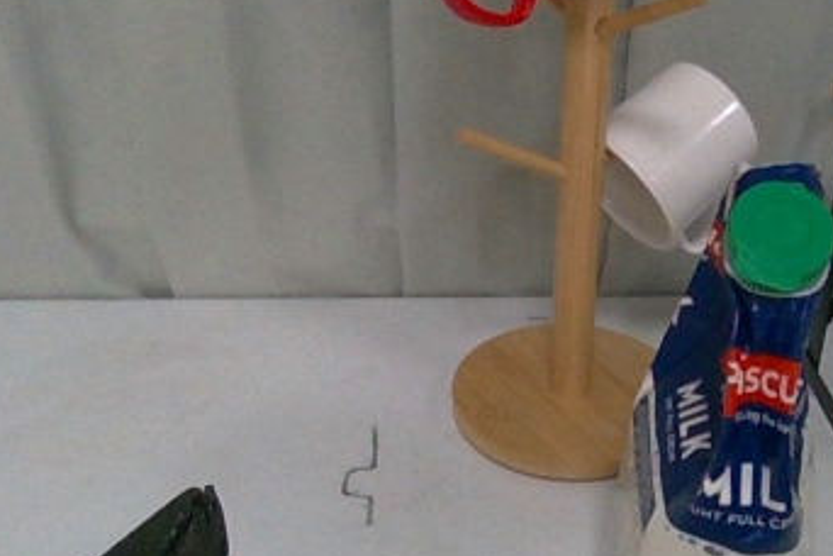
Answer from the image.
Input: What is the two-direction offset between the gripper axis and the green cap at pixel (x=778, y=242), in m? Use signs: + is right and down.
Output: (+0.063, +0.052)
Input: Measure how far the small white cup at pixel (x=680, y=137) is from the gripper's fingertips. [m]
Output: 0.367
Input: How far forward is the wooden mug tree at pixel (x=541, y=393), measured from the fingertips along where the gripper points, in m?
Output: 0.343
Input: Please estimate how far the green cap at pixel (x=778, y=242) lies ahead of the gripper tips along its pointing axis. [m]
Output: 0.160
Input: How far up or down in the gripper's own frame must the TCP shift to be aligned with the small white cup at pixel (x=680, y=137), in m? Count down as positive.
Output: +0.094
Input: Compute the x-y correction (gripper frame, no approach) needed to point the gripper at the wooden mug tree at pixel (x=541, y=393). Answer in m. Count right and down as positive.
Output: (+0.005, +0.235)
